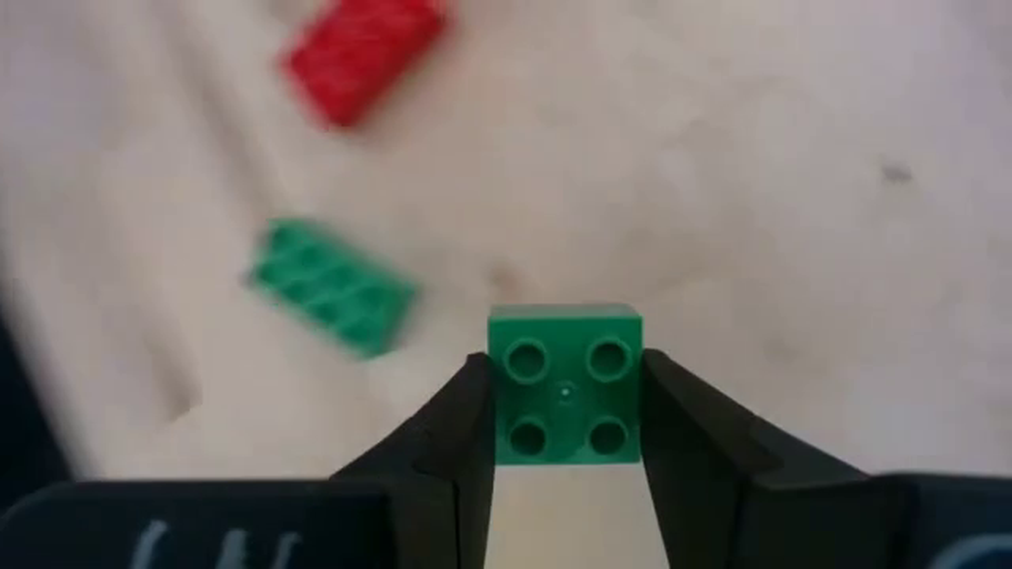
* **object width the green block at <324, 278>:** 3 centimetres
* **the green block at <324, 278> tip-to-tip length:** 7 centimetres
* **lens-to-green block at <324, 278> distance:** 20 centimetres
